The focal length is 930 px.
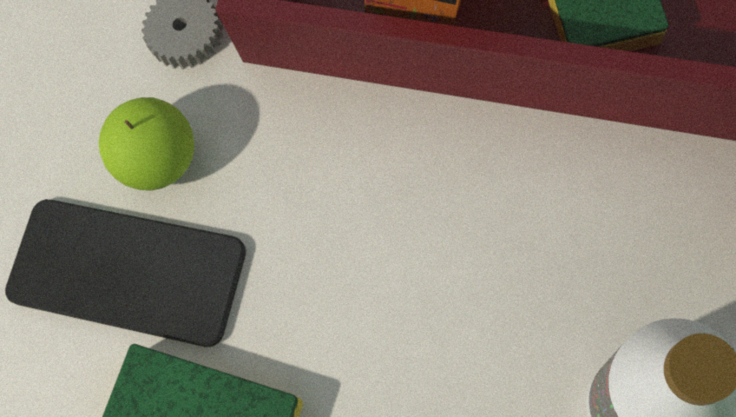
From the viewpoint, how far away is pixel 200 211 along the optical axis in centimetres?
63.6

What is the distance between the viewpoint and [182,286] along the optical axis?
61.2 centimetres

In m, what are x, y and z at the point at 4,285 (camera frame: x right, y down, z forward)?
(-0.249, 0.053, 0.635)

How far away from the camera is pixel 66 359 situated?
2.017ft

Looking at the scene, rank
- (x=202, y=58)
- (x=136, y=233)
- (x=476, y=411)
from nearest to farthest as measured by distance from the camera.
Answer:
1. (x=476, y=411)
2. (x=136, y=233)
3. (x=202, y=58)

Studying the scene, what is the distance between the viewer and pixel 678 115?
591 millimetres

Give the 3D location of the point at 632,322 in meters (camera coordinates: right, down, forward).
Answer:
(0.165, 0.071, 0.581)

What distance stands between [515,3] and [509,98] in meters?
0.077

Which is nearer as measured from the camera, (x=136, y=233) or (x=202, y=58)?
(x=136, y=233)

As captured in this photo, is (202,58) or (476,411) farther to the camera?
(202,58)

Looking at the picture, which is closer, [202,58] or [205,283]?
[205,283]

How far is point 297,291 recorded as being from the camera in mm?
611

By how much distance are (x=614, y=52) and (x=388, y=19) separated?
0.139 metres

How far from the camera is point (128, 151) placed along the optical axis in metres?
0.595

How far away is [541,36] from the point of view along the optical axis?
0.643m

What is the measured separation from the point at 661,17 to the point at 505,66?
0.384 feet

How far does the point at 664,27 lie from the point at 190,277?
1.155 feet

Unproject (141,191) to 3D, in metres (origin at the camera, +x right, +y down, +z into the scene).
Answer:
(-0.157, -0.012, 0.645)

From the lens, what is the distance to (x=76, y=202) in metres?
0.648

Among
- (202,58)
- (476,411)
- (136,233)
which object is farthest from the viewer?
(202,58)

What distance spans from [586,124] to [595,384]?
0.601ft

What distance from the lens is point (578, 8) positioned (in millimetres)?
619

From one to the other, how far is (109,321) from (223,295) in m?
0.077
